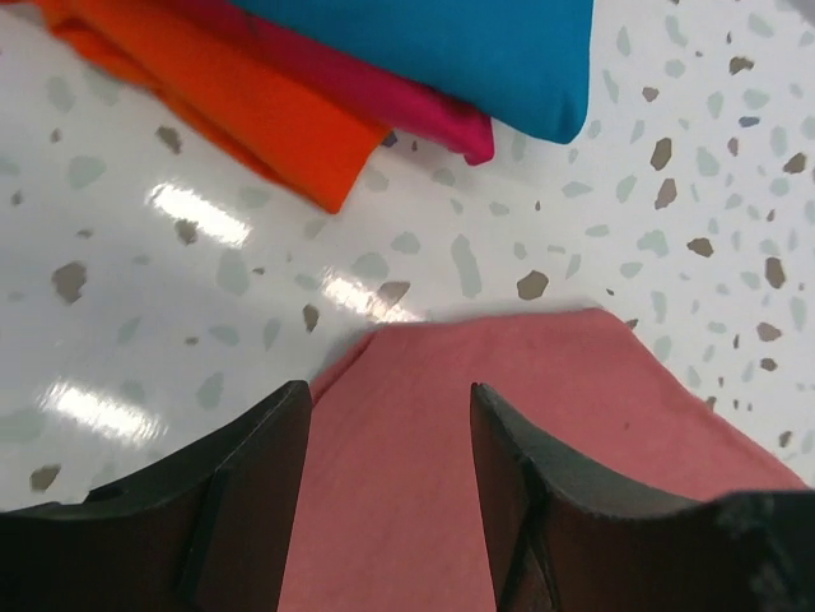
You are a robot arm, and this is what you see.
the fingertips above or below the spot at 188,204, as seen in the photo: Below.
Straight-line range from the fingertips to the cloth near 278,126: 11.8 cm.
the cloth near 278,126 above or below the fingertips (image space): Above.
